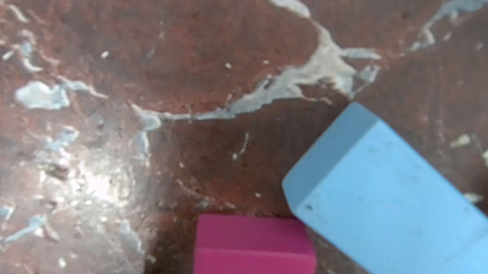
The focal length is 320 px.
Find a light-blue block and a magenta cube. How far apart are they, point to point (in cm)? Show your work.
Light-blue block: pixel (363, 189), depth ≈ 7.3 cm
Magenta cube: pixel (254, 265), depth ≈ 8.1 cm
Gap across the image ≈ 3.2 cm
Depth gap = 8.1 − 7.3 = 0.8 cm
Straight-line distance = √(gap across the image² + depth gap²) = √(3.2² + 0.8²) = 3.3 cm
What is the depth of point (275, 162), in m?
0.09
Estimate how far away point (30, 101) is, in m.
0.08
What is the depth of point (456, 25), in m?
0.08
